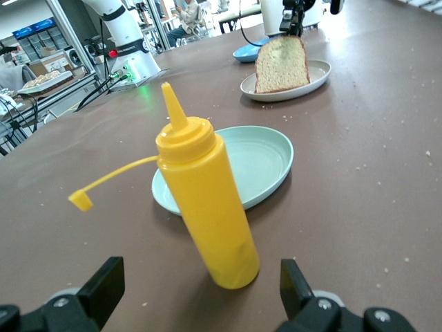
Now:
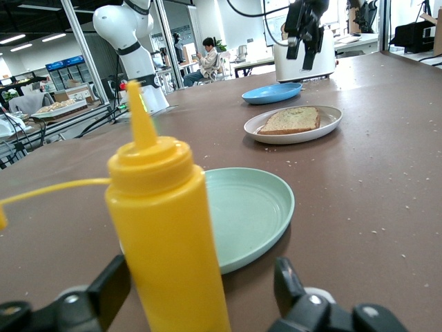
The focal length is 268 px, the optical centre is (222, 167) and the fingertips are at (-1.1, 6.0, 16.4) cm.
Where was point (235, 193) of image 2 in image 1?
[241, 148]
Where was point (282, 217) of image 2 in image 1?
[284, 164]
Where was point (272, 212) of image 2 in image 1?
[275, 161]
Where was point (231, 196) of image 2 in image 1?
[238, 151]
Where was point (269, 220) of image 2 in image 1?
[273, 168]
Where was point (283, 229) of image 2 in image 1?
[285, 173]
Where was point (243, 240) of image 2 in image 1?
[253, 184]
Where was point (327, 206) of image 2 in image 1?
[319, 152]
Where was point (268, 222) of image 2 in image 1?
[272, 169]
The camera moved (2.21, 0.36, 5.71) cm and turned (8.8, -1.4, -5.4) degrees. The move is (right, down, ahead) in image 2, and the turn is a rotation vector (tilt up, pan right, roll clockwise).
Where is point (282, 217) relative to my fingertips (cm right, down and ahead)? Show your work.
Same point in image 1: (284, 164)
Lens distortion: small
Without the rotation = (284, 164) rotated by (-8.8, 1.4, 5.4) degrees = (290, 212)
Shift in x = 290 − 282 = 8 px, too small to triangulate
Estimated depth ≈ 28.2 cm
Right of the camera = (x − centre x) × depth ÷ focal length = (282 − 222) × 28.2 ÷ 268 = 6.3 cm
Down from the camera = (y − centre y) × depth ÷ focal length = (217 − 167) × 28.2 ÷ 268 = 5.3 cm
Offset = (right, down, depth) − fingertips = (6.3, 5.3, 28.2) − (-1.1, 6.0, 16.4) = (7.4, -0.7, 11.8) cm
Is that point where the fingertips would close? no
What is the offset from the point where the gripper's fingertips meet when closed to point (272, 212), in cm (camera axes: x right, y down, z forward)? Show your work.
Same point in image 1: (275, 161)
Lens distortion: small
Without the rotation = (275, 161) rotated by (-8.8, 1.4, 5.4) degrees = (281, 208)
Shift in x = 281 − 272 = 9 px, too small to triangulate
Estimated depth ≈ 30.0 cm
Right of the camera = (x − centre x) × depth ÷ focal length = (272 − 222) × 30.0 ÷ 268 = 5.6 cm
Down from the camera = (y − centre y) × depth ÷ focal length = (212 − 167) × 30.0 ÷ 268 = 5.0 cm
Offset = (right, down, depth) − fingertips = (5.6, 5.0, 30.0) − (-1.1, 6.0, 16.4) = (6.7, -1.0, 13.6) cm
Is that point where the fingertips would close? no
